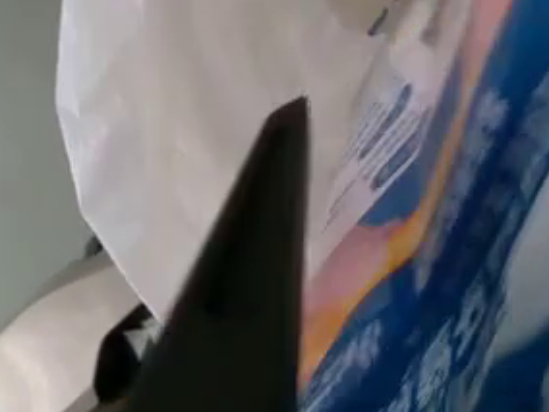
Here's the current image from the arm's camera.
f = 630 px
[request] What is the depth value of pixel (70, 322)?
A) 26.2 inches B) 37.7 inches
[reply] B) 37.7 inches
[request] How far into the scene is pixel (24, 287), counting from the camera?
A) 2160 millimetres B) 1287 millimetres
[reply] B) 1287 millimetres
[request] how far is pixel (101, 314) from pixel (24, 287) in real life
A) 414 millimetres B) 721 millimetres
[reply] A) 414 millimetres
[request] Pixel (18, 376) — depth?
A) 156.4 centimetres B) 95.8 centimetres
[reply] B) 95.8 centimetres
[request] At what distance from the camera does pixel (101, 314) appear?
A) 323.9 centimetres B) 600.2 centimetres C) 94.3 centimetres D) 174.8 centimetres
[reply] C) 94.3 centimetres
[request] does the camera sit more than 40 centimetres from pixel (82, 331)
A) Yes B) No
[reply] A) Yes
